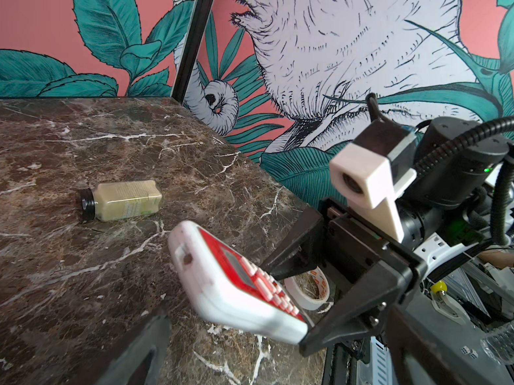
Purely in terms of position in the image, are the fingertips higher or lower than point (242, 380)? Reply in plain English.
The fingertips are higher in the image.
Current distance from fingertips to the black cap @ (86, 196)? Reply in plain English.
Something like 336 mm.
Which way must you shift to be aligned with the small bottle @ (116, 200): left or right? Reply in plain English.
Left!
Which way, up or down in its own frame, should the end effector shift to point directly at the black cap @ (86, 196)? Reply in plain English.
In the gripper's own frame, pointing straight at the black cap @ (86, 196) requires the gripper to move down.
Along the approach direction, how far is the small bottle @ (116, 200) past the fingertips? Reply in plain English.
Something like 224 mm.
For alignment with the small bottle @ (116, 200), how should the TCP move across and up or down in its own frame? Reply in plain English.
Go 228 mm to the left and 69 mm down.
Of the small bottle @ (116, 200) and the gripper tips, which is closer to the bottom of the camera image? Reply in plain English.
The gripper tips are closer to the bottom edge than the small bottle @ (116, 200).
